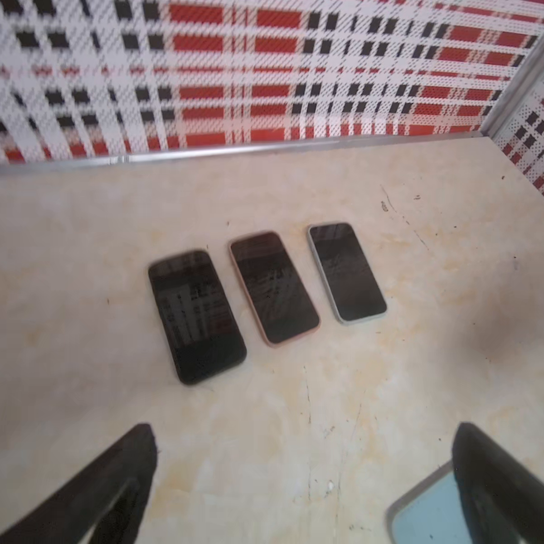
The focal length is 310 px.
If the dark phone at [352, 288] were pushed farther away from the gripper in the camera view, which side of the gripper would it end up on, left or right? Answer: Right.
Which side of centre, left or right, is the only one the part of the phone case at [376, 316] is absent from? Answer: Left.
